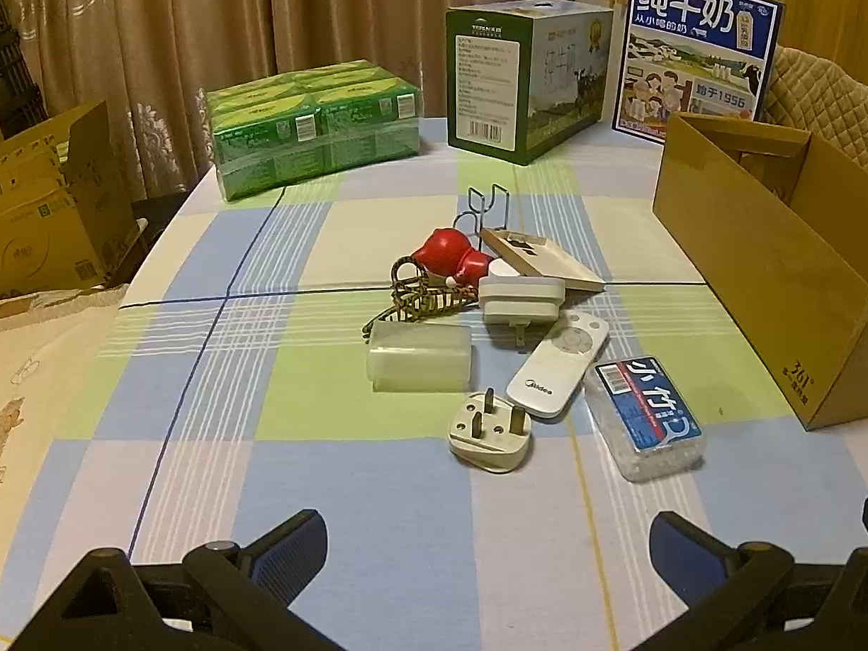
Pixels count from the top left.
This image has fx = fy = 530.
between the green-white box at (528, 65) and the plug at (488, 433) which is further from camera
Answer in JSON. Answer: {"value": "green-white box"}
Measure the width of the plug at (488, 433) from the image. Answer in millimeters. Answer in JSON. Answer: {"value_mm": 52}
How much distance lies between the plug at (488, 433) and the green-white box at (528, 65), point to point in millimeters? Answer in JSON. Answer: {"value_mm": 466}
